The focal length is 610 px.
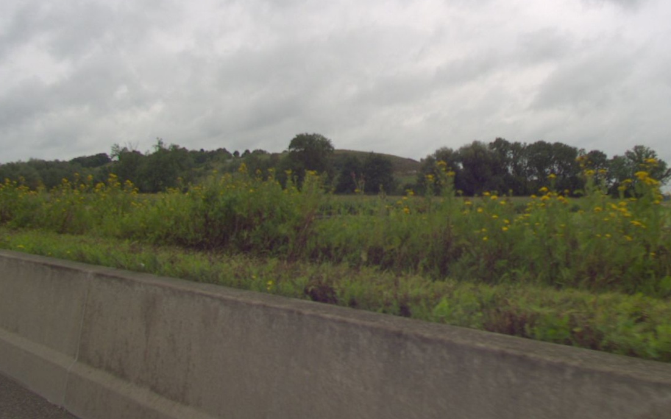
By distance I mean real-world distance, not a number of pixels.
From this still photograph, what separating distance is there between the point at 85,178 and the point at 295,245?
4912 millimetres

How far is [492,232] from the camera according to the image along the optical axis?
4.40m

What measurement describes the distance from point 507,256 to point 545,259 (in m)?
0.38

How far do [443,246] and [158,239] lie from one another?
3829 mm

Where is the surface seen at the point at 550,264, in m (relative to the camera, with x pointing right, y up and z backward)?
(1.55, -0.39, -4.32)

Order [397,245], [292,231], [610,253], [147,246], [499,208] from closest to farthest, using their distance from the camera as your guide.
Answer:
[610,253]
[499,208]
[397,245]
[292,231]
[147,246]

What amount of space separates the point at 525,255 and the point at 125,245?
4.68 meters

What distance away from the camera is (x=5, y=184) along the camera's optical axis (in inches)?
443

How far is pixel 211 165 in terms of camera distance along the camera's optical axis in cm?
690

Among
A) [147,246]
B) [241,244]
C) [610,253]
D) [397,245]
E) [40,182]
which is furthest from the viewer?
[40,182]

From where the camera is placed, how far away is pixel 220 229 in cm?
672

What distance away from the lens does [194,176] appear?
7225 millimetres

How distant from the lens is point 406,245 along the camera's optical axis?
16.2ft

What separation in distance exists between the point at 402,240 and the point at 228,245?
92.3 inches

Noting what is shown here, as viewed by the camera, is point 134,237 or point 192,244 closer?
point 192,244

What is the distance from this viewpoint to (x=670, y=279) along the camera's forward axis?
3.37m

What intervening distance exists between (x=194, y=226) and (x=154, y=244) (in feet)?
1.57

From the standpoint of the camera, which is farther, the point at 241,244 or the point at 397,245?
the point at 241,244

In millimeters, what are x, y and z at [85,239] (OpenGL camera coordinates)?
(-2948, -331, -7460)

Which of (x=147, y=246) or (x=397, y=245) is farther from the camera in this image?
(x=147, y=246)

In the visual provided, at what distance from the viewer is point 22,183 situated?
12.5 metres

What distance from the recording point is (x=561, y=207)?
13.6 feet

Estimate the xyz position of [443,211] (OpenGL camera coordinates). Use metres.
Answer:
(0.85, -0.01, -4.71)
